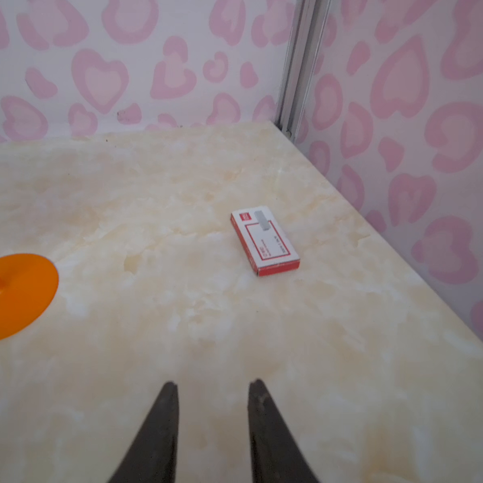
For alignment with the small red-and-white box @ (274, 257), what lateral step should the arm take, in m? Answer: 0.052 metres to the right
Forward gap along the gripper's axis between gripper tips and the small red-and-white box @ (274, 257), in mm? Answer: 138 millimetres
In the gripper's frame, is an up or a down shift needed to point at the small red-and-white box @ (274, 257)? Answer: down
